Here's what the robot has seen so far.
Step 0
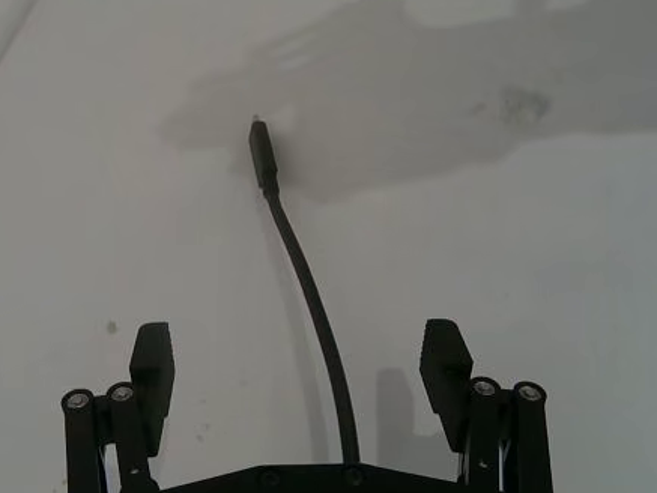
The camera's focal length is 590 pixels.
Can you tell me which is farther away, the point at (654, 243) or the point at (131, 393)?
The point at (654, 243).

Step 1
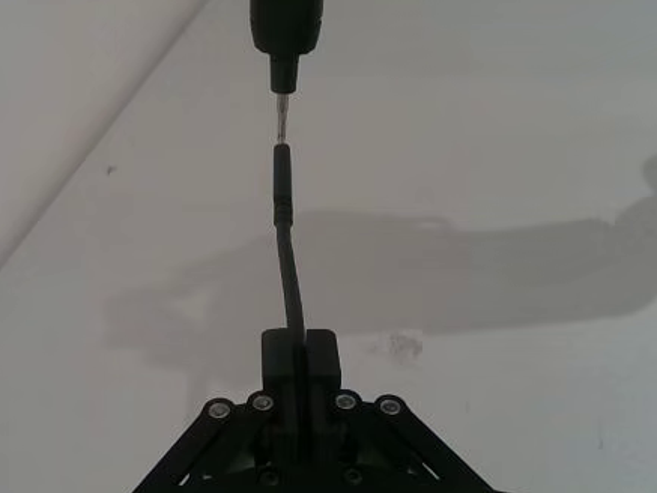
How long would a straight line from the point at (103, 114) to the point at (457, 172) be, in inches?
Approximately 13.0 in.

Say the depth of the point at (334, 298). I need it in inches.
Approximately 13.7 in.

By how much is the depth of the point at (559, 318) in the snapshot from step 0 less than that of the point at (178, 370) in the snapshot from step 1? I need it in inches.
5.3 in.

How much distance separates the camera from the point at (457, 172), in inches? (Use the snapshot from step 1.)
Approximately 16.8 in.

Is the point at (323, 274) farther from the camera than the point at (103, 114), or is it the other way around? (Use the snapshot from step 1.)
The point at (103, 114).

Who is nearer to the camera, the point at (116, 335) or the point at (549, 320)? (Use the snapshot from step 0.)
The point at (549, 320).

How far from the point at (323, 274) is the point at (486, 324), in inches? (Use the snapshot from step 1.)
Approximately 3.9 in.

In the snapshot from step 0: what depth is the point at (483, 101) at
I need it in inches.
Approximately 9.3 in.

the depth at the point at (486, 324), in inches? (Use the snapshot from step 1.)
Approximately 12.9 in.

